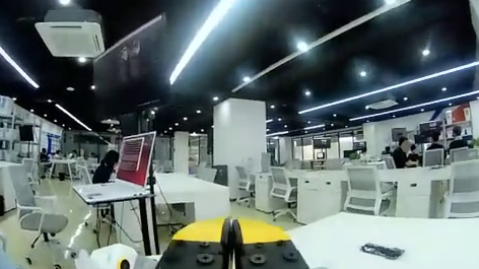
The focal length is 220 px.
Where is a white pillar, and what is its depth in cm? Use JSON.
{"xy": [240, 119], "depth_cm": 491.6}
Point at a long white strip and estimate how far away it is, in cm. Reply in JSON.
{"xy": [317, 108], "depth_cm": 515.4}
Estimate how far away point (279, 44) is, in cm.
318.6
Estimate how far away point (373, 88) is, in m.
4.268
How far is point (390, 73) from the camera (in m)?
3.515
